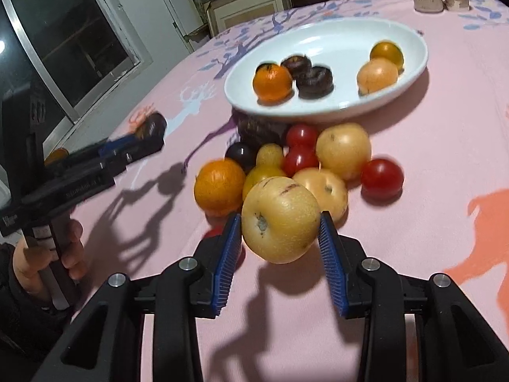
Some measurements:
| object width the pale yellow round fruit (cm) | 4.1 |
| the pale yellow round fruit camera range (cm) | 11.1 |
